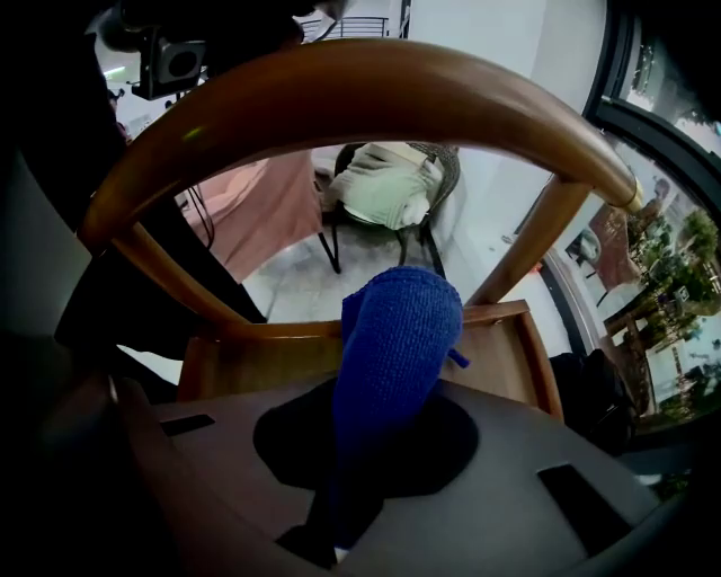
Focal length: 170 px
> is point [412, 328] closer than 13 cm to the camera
yes
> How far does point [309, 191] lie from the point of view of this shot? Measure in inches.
22.0 in
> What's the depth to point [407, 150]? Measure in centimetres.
60.8 cm
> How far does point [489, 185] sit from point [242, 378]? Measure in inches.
30.4 in
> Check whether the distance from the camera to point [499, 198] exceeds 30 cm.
yes
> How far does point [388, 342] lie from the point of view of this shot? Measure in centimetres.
6.7 cm
